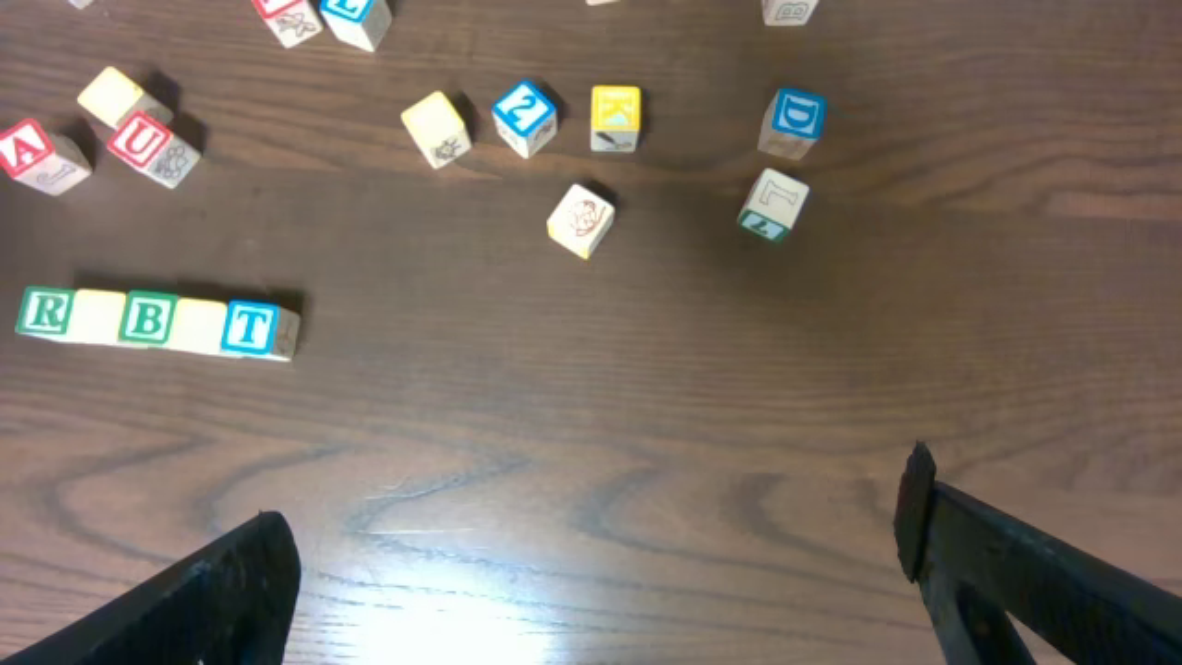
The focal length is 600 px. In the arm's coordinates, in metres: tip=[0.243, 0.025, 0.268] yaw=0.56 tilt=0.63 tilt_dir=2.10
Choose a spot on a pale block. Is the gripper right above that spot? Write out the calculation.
Pale block: pixel (580, 220)
Spot straight below the gripper: (577, 479)
Gap right in the picture ≈ 0.000 m
Gap up in the picture ≈ 0.153 m
Picture right, in the arm's axes = (cos(yaw), sin(yaw)) = (cos(0.56), sin(0.56)) = (0.847, 0.531)
Picture up, in the arm's axes = (-sin(yaw), cos(yaw)) = (-0.531, 0.847)
Move = gap right × picture right + gap up × picture up = 0.000 × (0.847, 0.531) + 0.153 × (-0.531, 0.847) = (-0.081, 0.130) m
New position = tip + move = (0.243, 0.025) + (-0.081, 0.130) = (0.162, 0.155) m
Distance to move = √((-0.081)² + 0.130²) = 0.153 m
Lined up (within 0.02 m)? 0.153 ≥ 0.02, so no
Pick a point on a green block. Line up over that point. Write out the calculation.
Green block: pixel (150, 311)
Spot straight below the gripper: (577, 479)
Gap right in the picture ≈ -0.251 m
Gap up in the picture ≈ 0.095 m
Picture right, in the arm's axes = (cos(yaw), sin(yaw)) = (cos(0.56), sin(0.56)) = (0.847, 0.531)
Picture up, in the arm's axes = (-sin(yaw), cos(yaw)) = (-0.531, 0.847)
Move = gap right × picture right + gap up × picture up = -0.251 × (0.847, 0.531) + 0.095 × (-0.531, 0.847) = (-0.263, -0.053) m
New position = tip + move = (0.243, 0.025) + (-0.263, -0.053) = (-0.020, -0.028) m
Distance to move = √((-0.263)² + (-0.053)²) = 0.268 m
Already lined up (within 0.02 m)? 0.268 ≥ 0.02, so no
